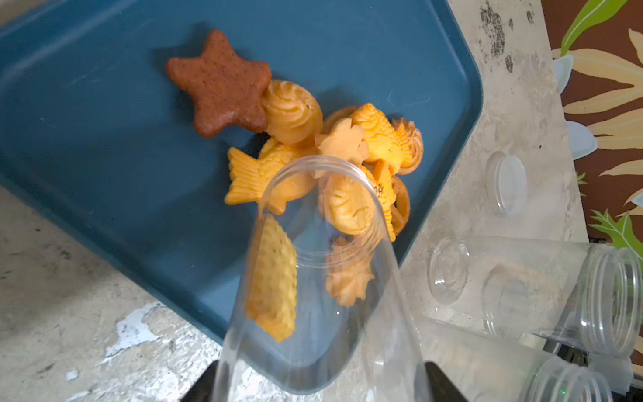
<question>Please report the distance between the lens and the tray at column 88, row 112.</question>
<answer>approx. 13.2 cm</answer>
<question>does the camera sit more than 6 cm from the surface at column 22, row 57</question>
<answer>yes</answer>
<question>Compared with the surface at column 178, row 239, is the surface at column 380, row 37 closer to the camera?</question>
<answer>no</answer>
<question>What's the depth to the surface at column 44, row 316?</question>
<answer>approx. 12.1 cm</answer>
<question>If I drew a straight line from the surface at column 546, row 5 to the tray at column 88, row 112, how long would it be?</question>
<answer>approx. 62.3 cm</answer>
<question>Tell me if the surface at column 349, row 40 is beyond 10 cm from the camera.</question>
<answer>yes</answer>
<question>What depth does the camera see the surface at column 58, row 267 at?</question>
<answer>approx. 12.5 cm</answer>
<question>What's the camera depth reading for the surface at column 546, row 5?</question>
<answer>approx. 47.2 cm</answer>
